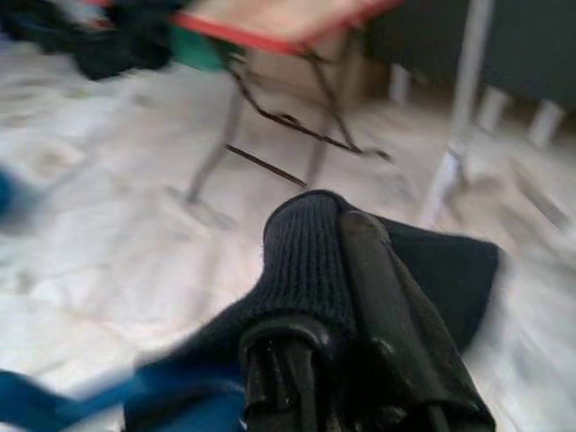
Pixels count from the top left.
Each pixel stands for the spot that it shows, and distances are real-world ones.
how far between the spot at x=158, y=36 and the spot at x=35, y=285
Roughly is fine.

~35 inches

Looking at this photo, is the spot at x=158, y=36 or the spot at x=522, y=217 farther from where the picture was taken?

the spot at x=522, y=217

Report the depth value at the spot at x=153, y=35. Roughly is fine.

~22 inches

What's nearer the camera in this picture, the spot at x=506, y=341 or the spot at x=35, y=285?

the spot at x=506, y=341

Tell me how far into the scene the spot at x=96, y=325 sits, measured from the camera. Roughly is fine.

~38 inches

